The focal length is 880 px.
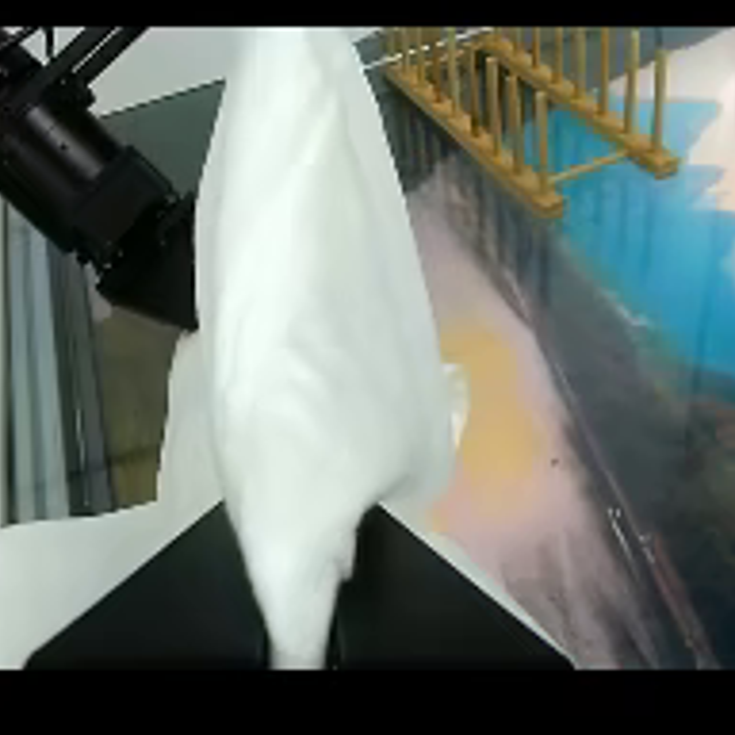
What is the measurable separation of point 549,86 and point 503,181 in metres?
0.159

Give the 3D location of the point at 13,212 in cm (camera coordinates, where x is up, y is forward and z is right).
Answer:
(15.7, 86.5, -35.7)

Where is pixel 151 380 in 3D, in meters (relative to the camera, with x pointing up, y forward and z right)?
(-0.010, 0.641, -0.160)

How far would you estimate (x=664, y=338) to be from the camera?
58.5 centimetres

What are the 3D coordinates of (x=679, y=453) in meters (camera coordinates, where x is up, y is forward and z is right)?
(-0.049, 0.514, 0.176)

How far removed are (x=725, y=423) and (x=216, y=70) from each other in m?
0.720

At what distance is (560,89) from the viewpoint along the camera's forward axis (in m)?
0.840

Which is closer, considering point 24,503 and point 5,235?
point 24,503

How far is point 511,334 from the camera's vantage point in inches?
24.01

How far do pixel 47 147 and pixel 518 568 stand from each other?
337 millimetres

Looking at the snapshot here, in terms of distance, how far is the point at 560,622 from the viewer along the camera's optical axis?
447mm

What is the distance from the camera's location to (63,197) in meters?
0.467

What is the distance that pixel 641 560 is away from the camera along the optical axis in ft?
1.532

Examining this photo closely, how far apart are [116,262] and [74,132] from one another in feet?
0.240

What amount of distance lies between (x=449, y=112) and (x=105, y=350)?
0.390m

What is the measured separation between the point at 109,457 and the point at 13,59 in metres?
0.262

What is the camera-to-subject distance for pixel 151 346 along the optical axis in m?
0.670

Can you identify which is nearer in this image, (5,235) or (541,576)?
(541,576)

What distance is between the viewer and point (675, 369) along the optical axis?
0.563 metres

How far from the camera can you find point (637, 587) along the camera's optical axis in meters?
0.455

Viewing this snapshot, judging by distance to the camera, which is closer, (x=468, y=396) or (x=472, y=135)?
(x=468, y=396)
